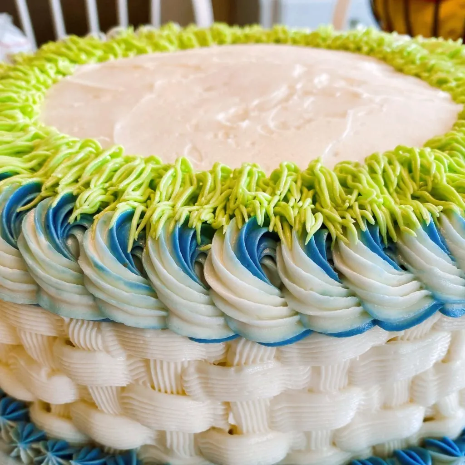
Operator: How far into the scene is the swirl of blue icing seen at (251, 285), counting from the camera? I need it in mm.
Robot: It's about 249 millimetres away.
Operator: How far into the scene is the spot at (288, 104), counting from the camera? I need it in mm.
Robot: It's about 338 millimetres away.
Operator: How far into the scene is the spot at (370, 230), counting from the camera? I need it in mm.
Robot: It's about 257 millimetres away.
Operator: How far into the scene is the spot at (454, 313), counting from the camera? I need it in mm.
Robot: It's about 254 millimetres away.
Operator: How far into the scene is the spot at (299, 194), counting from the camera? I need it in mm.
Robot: It's about 269 millimetres away.
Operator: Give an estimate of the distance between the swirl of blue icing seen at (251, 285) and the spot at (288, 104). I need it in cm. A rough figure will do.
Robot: Approximately 12 centimetres.
